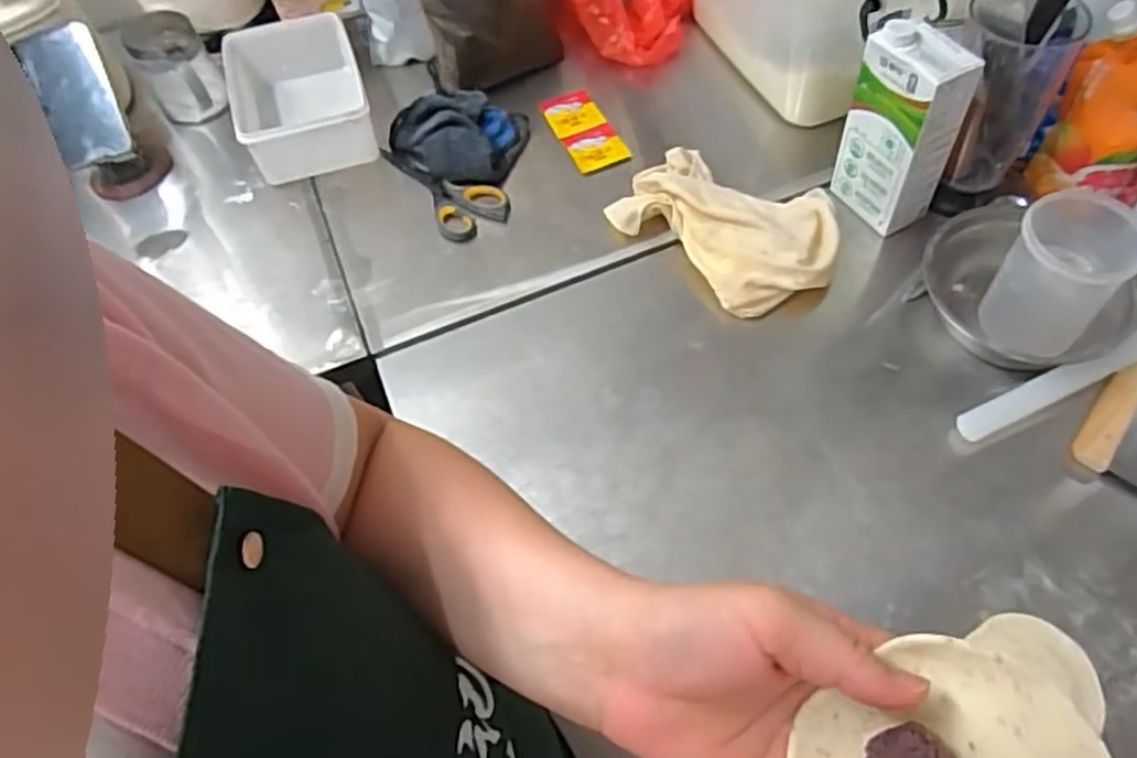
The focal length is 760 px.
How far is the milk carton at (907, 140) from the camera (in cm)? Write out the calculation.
Edges: (937, 28), (861, 220)
Real size ≈ 20.9 cm
Apparent size = √((937 − 861)² + (220 − 28)²) = 206 px
Depth = focal length × real size / apparent size = 760 × 20.9 / 206 = 77.1 cm
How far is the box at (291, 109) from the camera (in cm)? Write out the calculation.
Edges: (277, 22), (316, 176)
Real size ≈ 19.8 cm
Apparent size = √((316 − 277)² + (176 − 22)²) = 159 px
Depth = focal length × real size / apparent size = 760 × 19.8 / 159 = 94.6 cm
